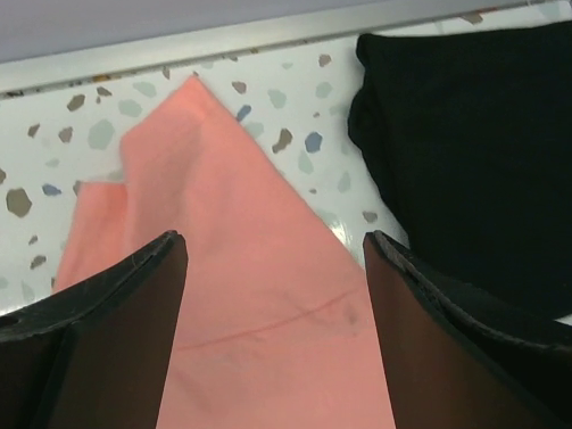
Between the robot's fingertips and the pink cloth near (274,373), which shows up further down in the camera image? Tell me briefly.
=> The pink cloth near (274,373) is further down in the camera image.
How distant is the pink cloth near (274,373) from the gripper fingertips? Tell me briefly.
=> Distance from the fingertips to the pink cloth: 17.2 centimeters.
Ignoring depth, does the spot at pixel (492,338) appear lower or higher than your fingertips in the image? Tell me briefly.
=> The spot at pixel (492,338) is lower in the image.
